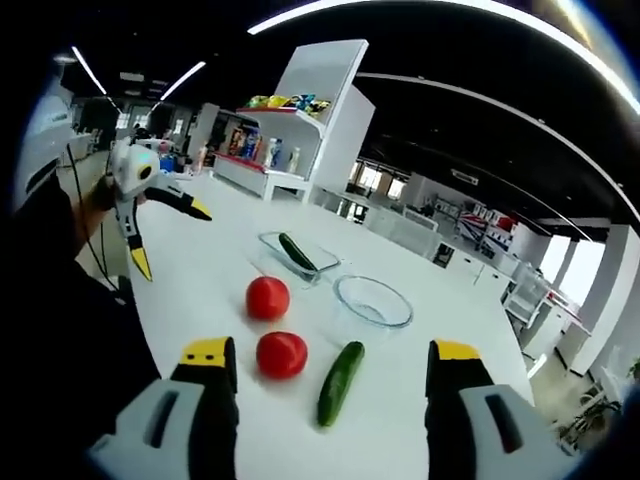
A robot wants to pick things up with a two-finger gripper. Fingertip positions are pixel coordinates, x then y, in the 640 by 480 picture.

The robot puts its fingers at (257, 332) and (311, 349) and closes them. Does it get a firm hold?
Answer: No

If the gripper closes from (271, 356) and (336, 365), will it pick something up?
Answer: No

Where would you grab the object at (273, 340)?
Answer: [[249, 361], [312, 352]]

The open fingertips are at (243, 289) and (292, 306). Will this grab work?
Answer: Yes

